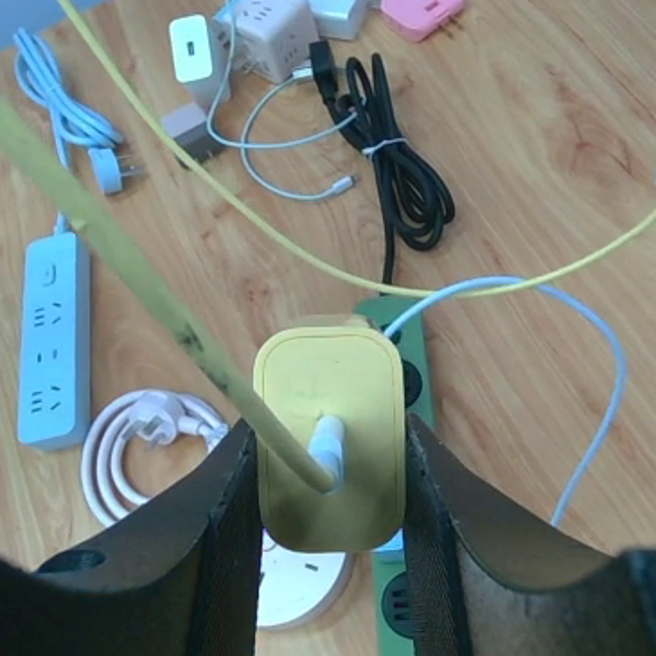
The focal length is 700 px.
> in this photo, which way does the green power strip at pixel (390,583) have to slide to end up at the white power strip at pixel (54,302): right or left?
left
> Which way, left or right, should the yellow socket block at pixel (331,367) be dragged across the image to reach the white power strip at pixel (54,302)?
left
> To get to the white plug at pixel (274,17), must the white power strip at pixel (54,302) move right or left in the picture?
right
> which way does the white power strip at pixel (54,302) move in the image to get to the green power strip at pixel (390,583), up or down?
down
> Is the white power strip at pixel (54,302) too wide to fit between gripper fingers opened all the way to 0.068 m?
No.
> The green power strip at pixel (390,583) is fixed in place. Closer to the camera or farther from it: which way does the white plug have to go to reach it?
closer
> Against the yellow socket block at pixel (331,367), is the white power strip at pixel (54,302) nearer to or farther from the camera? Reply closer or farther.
farther
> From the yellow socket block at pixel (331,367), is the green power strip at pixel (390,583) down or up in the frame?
down
